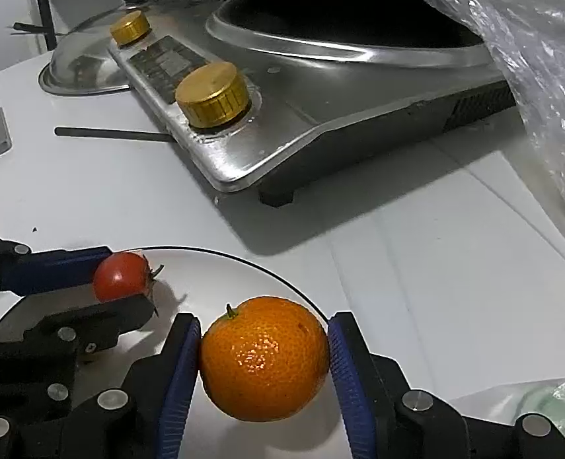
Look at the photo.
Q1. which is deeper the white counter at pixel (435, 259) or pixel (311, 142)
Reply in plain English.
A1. The white counter at pixel (435, 259) is farther.

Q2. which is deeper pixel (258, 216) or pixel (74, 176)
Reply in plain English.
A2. Pixel (74, 176) is farther.

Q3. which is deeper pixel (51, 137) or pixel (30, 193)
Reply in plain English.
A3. Pixel (51, 137) is farther.

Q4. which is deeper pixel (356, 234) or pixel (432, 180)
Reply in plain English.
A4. Pixel (432, 180) is farther.

